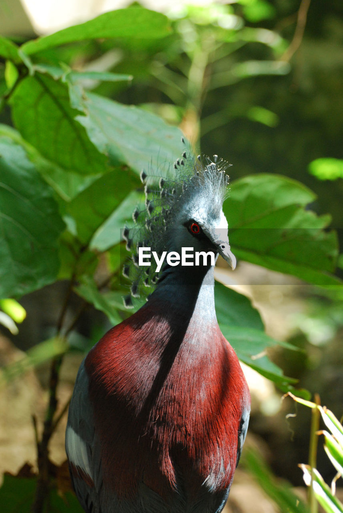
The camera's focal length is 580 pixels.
The twig at [35, 430] — how wide is it in reality? Reply in plain English. Something like 0.005 m.
Estimate the real-world distance between the twig at [35, 430] and the green leaf at [107, 29]. Reply in plain English. I'd say 0.506 m.
